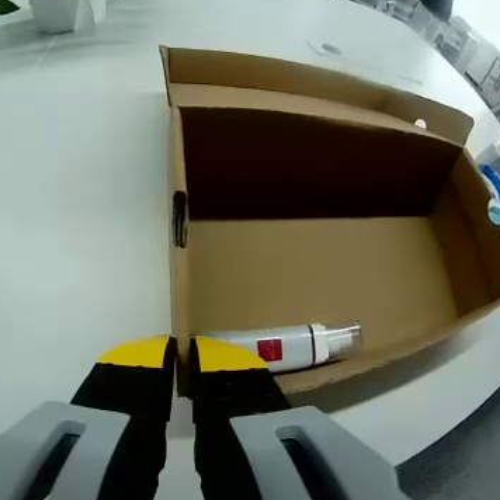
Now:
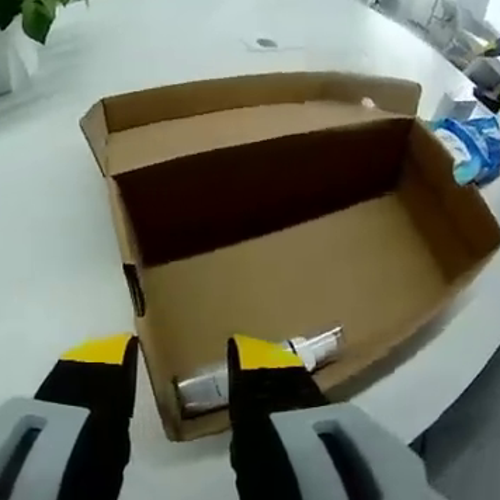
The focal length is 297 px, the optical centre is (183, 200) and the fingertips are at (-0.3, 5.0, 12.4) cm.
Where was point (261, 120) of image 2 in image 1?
[322, 107]
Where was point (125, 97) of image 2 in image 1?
[195, 52]
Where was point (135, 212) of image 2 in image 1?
[190, 156]
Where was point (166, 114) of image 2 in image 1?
[230, 80]
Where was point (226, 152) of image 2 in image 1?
[289, 118]
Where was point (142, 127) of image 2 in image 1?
[204, 85]
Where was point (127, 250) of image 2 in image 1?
[179, 179]
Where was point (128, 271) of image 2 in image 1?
[177, 200]
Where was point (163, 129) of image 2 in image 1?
[227, 91]
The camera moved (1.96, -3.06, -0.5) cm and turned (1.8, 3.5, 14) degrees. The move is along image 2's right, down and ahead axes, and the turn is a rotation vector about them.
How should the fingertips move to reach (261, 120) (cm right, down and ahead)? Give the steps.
In image 1: (322, 107)
Lens distortion: too large to triangulate
Estimated depth ≈ 25.4 cm
Right of the camera ≈ 7.0 cm
Down from the camera ≈ -7.2 cm
Offset = (right, down, depth) - fingertips = (7.0, -7.2, 25.4) - (-0.3, 5.0, 12.4) = (7.3, -12.2, 13.0) cm
Between the fingers? no
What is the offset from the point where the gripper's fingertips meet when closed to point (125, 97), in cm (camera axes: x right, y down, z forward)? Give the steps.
In image 1: (195, 52)
Lens distortion: too large to triangulate
Estimated depth ≈ 30.3 cm
Right of the camera ≈ -6.3 cm
Down from the camera ≈ -11.1 cm
Offset = (right, down, depth) - fingertips = (-6.3, -11.1, 30.3) - (-0.3, 5.0, 12.4) = (-6.0, -16.1, 17.9) cm
Between the fingers? no
